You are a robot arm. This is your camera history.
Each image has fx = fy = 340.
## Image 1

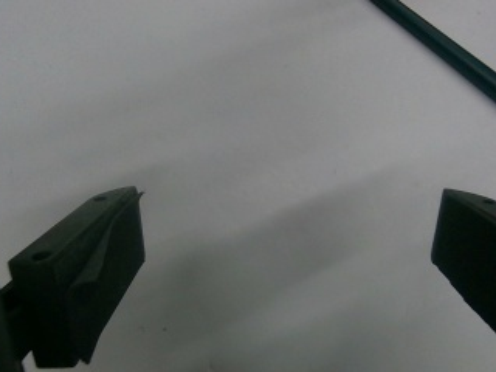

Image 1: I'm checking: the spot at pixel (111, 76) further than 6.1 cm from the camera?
yes
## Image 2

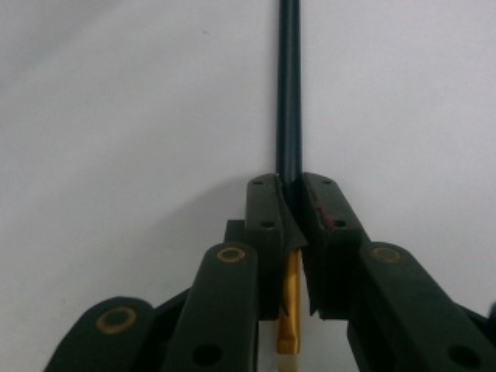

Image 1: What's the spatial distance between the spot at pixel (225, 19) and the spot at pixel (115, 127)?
~6.0 cm
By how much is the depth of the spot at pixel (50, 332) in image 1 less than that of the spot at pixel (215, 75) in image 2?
4.5 cm
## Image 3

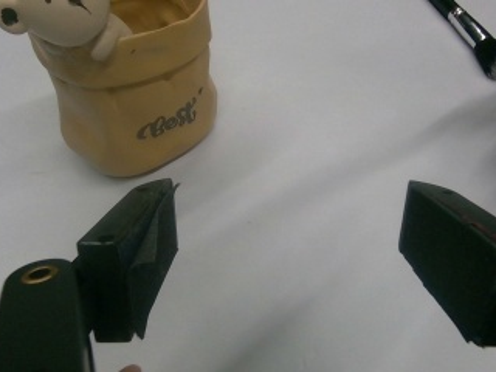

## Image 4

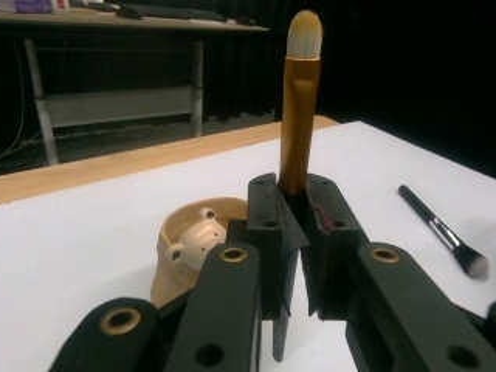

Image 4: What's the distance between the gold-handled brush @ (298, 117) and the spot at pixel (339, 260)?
~4.0 cm
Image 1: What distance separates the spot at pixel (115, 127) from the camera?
~12.3 cm
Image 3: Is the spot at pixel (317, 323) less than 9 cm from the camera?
no
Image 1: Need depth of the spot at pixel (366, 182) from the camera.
~12.7 cm
